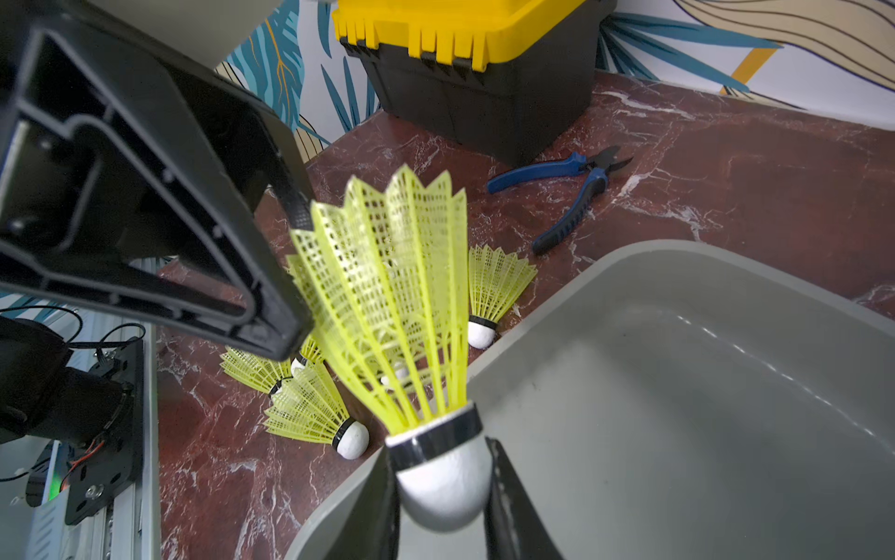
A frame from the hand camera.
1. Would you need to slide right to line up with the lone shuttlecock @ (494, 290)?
yep
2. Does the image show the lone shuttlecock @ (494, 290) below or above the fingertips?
above
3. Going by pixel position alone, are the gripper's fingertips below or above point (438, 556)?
above
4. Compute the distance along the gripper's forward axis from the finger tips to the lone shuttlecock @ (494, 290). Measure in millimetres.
approximately 172 mm
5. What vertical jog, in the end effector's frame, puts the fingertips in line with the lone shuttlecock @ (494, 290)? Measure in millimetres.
down by 42 mm
